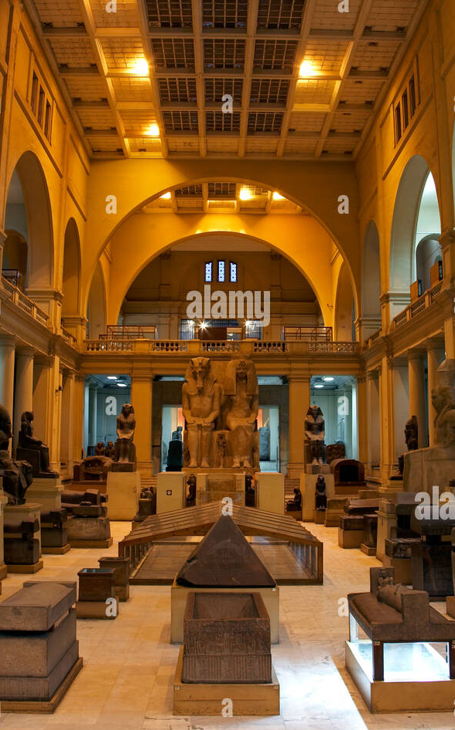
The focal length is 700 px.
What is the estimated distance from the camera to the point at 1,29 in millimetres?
16239

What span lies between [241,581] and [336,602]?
2.74 metres

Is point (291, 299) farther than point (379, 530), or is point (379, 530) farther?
point (291, 299)

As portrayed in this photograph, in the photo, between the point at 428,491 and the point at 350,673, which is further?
the point at 428,491

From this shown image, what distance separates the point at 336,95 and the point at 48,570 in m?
18.2

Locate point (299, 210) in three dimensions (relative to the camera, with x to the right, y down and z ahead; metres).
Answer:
(3.34, -7.16, 32.18)

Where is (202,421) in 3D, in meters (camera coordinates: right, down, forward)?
(-0.60, 1.35, 16.91)

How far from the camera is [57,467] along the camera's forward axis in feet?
75.4

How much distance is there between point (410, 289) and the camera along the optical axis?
21958 millimetres

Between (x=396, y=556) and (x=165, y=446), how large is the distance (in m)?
26.3

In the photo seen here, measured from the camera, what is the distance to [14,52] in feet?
56.0

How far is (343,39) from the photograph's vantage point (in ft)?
64.2

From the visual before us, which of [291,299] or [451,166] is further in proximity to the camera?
[291,299]

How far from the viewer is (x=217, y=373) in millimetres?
20441

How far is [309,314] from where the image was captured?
3730 cm

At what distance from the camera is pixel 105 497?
18.3m

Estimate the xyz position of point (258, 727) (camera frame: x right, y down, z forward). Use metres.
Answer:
(0.20, 2.32, 4.58)

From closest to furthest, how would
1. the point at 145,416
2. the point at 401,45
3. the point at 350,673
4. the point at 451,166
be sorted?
the point at 350,673 → the point at 451,166 → the point at 401,45 → the point at 145,416

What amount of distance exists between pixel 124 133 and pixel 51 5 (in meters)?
7.32

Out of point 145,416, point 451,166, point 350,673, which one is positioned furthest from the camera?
point 145,416

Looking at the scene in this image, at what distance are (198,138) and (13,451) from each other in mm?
13698

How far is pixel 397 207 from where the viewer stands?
69.7 ft

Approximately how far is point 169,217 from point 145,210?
1183 millimetres
